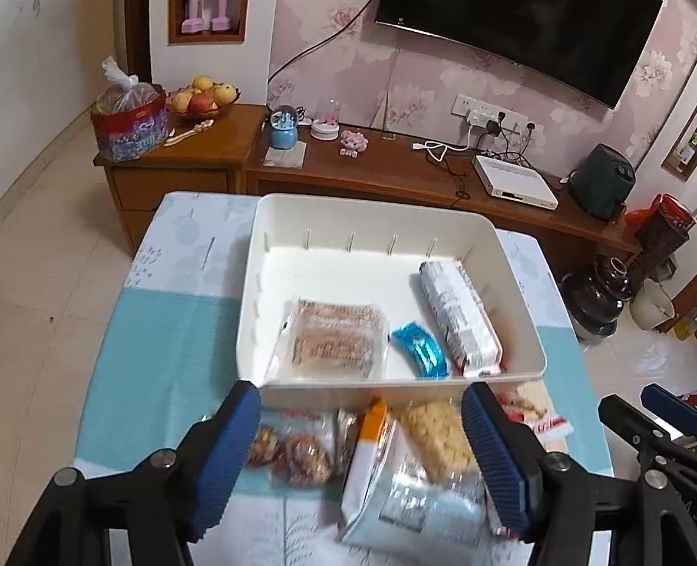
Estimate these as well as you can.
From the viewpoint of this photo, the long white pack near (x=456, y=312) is 42cm away.
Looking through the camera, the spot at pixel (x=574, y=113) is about 123cm away.
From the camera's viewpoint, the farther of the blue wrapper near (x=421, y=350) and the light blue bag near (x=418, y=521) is the blue wrapper.
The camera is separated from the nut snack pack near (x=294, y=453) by 30cm.
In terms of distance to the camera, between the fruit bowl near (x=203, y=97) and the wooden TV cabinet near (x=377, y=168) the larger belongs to the wooden TV cabinet.
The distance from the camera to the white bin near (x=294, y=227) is 47cm.
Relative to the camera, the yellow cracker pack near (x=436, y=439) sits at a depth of 31cm.
